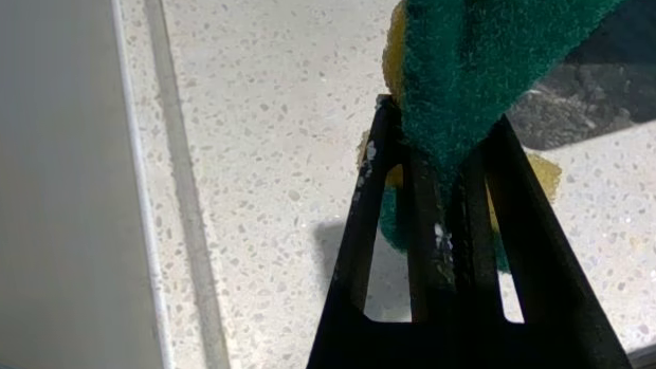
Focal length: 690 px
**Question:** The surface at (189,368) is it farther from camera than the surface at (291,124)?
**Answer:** no

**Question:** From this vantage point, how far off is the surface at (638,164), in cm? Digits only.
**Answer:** 32.1

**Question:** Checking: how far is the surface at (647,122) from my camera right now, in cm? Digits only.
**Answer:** 33.7

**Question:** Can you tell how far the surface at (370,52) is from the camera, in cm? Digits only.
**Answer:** 36.0

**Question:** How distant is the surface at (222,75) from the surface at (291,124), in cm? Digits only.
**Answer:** 4.9

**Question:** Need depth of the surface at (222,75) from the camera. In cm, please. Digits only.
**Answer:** 36.5

